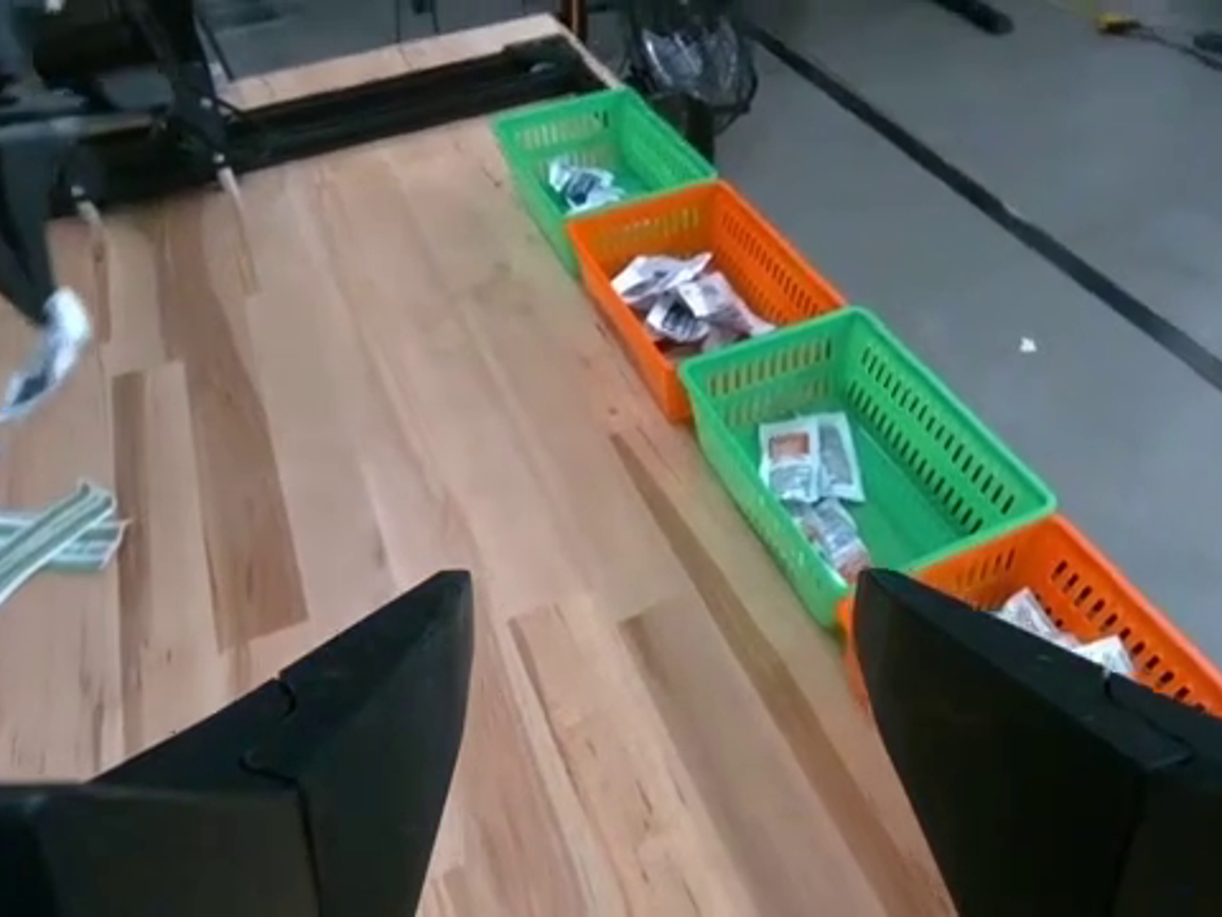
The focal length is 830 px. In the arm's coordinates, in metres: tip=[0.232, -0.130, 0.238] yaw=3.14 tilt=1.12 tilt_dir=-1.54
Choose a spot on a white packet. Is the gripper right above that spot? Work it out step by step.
White packet: pixel (841, 459)
Where the gripper would land: below the picture
Offset right in the picture ≈ 0.104 m
Offset up in the picture ≈ 0.239 m
Picture right, in the arm's axes = (cos(yaw), sin(yaw)) = (cos(3.14), sin(3.14)) = (-1.000, 0.002)
Picture up, in the arm's axes = (-sin(yaw), cos(yaw)) = (-0.002, -1.000)
Move = offset right × picture right + offset up × picture up = 0.104 × (-1.000, 0.002) + 0.239 × (-0.002, -1.000) = (-0.104, -0.239) m
New position = tip + move = (0.232, -0.130) + (-0.104, -0.239) = (0.128, -0.369) m
Distance to move = √((-0.104)² + (-0.239)²) = 0.261 m
Lined up (within 0.02 m)? 0.261 ≥ 0.02, so no
